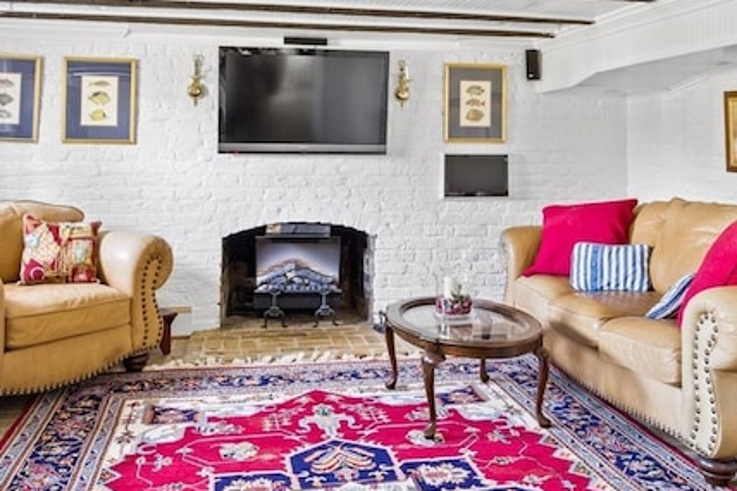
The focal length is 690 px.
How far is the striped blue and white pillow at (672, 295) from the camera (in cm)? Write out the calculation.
Opposite edges: (694, 273), (651, 319)
Physical span ≈ 29.0 cm
Span in the image = √((694 − 651)² + (319 − 273)²) = 63 px
Distance = focal length × physical span / span in the image = 690 × 29.0 / 63 = 317.6 cm
